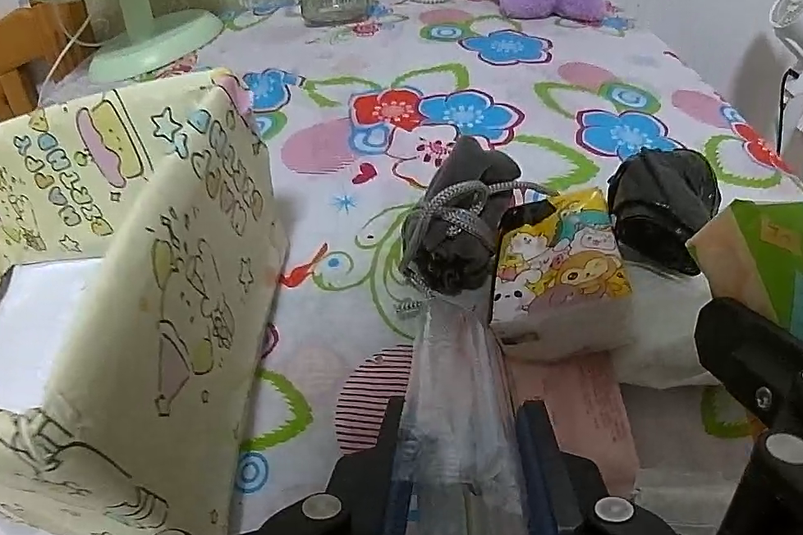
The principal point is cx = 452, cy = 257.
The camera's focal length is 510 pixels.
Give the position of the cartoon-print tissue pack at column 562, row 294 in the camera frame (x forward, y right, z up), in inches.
(6.7, 1.4, -0.2)
